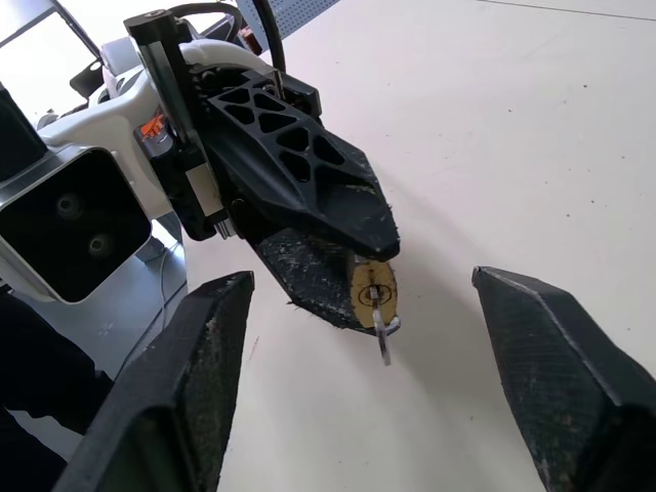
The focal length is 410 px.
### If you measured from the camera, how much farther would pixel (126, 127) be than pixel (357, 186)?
4.4 cm.

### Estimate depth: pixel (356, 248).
9.3 cm.

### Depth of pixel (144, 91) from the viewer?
14.7 cm.

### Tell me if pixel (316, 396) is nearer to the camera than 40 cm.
Yep.

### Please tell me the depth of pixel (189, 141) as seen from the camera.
13.3 cm.

